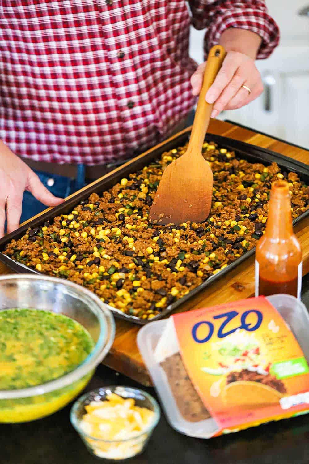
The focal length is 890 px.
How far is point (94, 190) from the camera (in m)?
1.349
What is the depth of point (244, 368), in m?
1.000
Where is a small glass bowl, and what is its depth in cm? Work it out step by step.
Location: (118, 445)
Endpoints: (74, 426), (158, 421)
Size in pixels = sqrt((158 - 74)^2 + (426 - 421)^2) = 84 px
Actual size ≈ 9.3 cm
Depth = focal length * actual size / size in pixels = 890 * 9.3 / 84 = 98.5 cm
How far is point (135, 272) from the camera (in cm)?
118.6
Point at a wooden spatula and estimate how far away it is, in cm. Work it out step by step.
Location: (191, 166)
Endpoints: (175, 223), (220, 46)
Size in pixels = sqrt((220 - 175)^2 + (223 - 46)^2) = 183 px
Actual size ≈ 26.9 cm
Depth = focal length * actual size / size in pixels = 890 * 26.9 / 183 = 130.8 cm
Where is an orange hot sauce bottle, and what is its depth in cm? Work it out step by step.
Location: (278, 248)
Endpoints: (277, 292), (280, 180)
Size in pixels = sqrt((280 - 277)^2 + (292 - 180)^2) = 112 px
Actual size ≈ 13.4 cm
Depth = focal length * actual size / size in pixels = 890 * 13.4 / 112 = 106.5 cm
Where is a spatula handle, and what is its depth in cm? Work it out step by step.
Location: (202, 102)
Endpoints: (193, 152), (217, 45)
Size in pixels = sqrt((217 - 193)^2 + (152 - 45)^2) = 110 px
Actual size ≈ 16.2 cm
Depth = focal length * actual size / size in pixels = 890 * 16.2 / 110 = 131.1 cm
